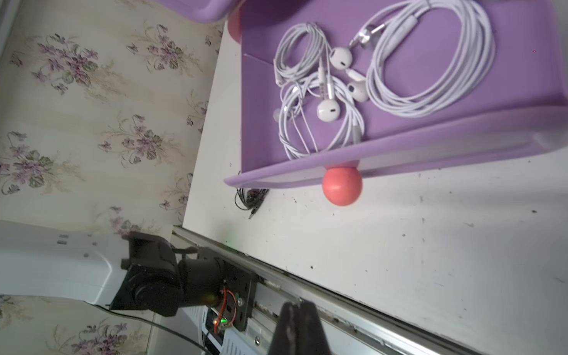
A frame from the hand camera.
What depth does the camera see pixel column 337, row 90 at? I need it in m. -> 0.184 m
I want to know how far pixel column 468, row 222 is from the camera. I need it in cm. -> 17.8 cm
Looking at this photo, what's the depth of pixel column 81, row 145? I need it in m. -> 0.581 m
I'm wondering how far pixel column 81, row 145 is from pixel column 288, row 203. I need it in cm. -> 51.8 cm
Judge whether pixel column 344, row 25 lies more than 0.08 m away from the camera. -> Yes
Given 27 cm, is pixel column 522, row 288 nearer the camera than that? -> Yes
